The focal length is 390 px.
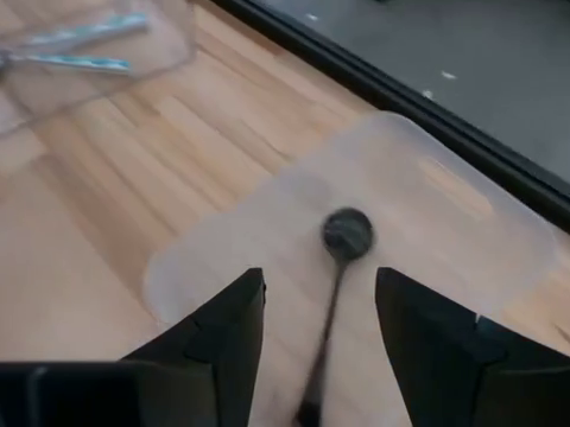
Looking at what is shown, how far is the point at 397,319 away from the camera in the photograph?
91 mm

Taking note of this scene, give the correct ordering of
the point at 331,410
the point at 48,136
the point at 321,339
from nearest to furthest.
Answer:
the point at 331,410, the point at 321,339, the point at 48,136

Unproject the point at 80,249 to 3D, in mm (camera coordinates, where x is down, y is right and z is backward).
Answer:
(27, -154, -290)

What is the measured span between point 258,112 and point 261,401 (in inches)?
10.04

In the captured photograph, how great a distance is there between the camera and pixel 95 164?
1.091ft

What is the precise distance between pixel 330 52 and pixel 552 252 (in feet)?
0.90

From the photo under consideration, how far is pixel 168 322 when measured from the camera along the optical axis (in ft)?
0.86

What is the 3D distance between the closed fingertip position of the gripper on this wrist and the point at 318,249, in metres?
0.19

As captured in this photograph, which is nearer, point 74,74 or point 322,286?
point 322,286

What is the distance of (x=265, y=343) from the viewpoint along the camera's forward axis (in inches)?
10.12

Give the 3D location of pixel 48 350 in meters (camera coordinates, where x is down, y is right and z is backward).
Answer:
(0.090, -0.155, -0.251)

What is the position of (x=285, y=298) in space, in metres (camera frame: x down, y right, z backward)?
(0.061, 0.001, -0.274)

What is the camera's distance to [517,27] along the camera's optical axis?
1.88 m

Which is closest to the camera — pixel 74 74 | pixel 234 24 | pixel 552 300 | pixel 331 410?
pixel 331 410

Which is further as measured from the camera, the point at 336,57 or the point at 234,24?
the point at 234,24

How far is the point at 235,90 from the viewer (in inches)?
15.28

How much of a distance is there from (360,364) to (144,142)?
259mm

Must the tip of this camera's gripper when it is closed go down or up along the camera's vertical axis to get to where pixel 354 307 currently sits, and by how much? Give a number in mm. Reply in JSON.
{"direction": "down", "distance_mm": 48}

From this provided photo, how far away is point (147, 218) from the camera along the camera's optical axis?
30.6 centimetres

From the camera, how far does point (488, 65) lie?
171.6 cm

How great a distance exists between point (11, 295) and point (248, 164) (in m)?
0.20

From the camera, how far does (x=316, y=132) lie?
36.2 centimetres

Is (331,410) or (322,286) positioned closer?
(331,410)

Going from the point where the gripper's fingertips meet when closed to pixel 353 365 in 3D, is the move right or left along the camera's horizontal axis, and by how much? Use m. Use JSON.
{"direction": "right", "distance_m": 0.033}

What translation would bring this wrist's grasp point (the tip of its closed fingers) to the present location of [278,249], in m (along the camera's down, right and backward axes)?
(0.009, -0.017, -0.186)

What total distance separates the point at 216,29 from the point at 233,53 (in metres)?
0.05

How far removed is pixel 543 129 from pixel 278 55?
1.52m
